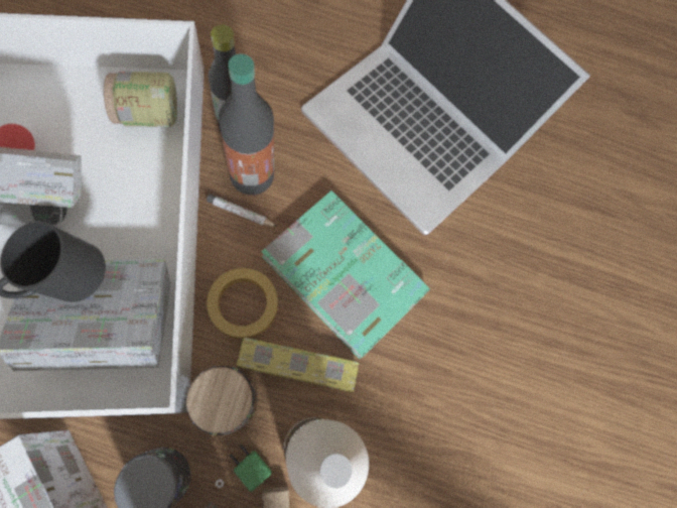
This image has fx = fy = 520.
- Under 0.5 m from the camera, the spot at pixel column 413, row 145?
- no
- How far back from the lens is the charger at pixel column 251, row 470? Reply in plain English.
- Depth: 0.748 m.
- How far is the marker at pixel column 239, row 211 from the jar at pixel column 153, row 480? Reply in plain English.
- Looks like 0.420 m.
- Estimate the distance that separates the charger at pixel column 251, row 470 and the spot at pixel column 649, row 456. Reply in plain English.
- About 0.627 m apart.
